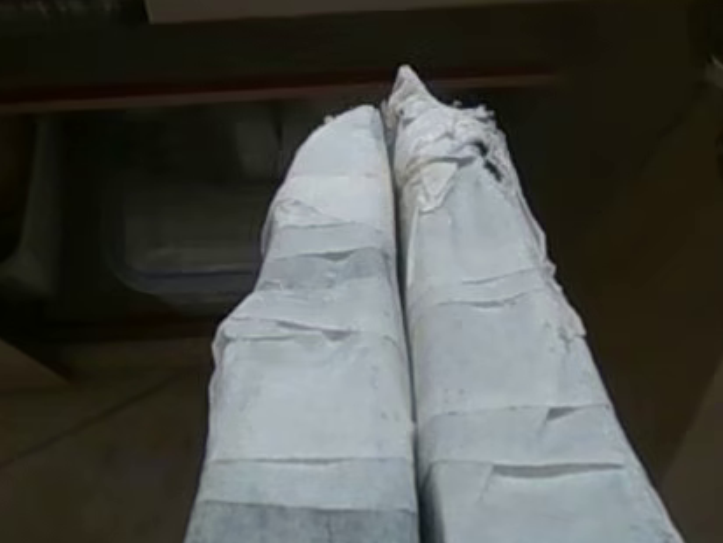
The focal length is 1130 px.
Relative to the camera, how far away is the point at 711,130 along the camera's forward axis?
1.475ft

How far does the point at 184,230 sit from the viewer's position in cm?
88.0

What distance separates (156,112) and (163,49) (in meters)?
0.196

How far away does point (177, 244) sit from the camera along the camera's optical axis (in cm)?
87.8

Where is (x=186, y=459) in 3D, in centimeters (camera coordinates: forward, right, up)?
(113.0, -17.6, -18.6)

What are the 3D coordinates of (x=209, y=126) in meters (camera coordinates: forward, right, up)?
(0.888, -0.122, 0.114)

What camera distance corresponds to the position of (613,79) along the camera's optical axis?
57.4 cm

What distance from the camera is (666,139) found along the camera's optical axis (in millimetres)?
503

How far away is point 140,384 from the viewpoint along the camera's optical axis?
3.753 feet

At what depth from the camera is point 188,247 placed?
0.881 m

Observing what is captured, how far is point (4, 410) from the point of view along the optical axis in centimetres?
113.2

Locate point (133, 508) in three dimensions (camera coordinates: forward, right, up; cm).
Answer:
(112.9, -22.7, -23.4)

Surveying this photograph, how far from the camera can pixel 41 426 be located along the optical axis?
113.3 centimetres

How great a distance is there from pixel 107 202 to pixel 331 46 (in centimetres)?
25.9

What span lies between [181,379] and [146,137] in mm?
340
